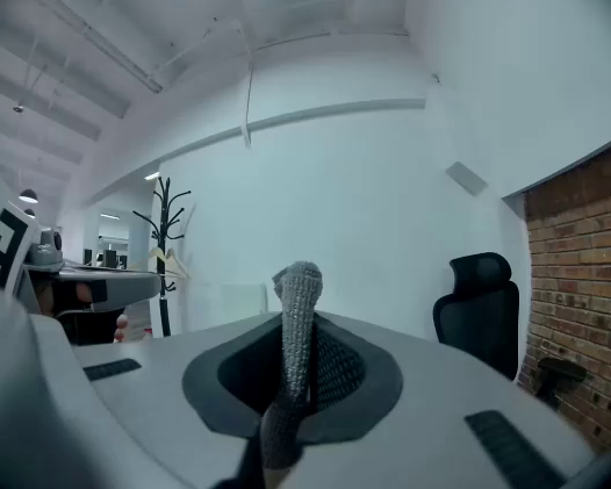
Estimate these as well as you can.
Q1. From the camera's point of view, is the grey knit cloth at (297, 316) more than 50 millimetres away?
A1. Yes

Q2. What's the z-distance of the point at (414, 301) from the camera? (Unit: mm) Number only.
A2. 863

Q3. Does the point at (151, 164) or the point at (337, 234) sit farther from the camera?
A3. point at (151, 164)

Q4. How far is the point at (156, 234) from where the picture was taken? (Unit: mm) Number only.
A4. 982

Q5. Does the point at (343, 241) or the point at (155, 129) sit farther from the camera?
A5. point at (155, 129)

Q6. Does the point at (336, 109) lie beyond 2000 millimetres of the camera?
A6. No

